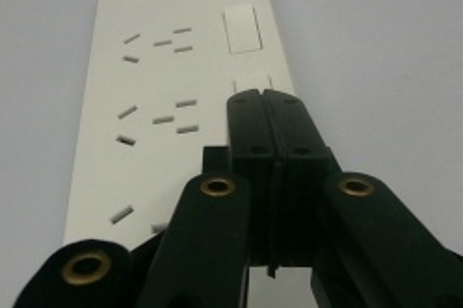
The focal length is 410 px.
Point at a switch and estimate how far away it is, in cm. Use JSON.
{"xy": [244, 41], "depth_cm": 17.6}
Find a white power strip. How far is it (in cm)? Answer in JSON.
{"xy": [186, 45], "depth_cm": 18.0}
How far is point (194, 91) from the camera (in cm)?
16.3
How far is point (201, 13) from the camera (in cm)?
19.1
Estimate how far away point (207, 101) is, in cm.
15.9
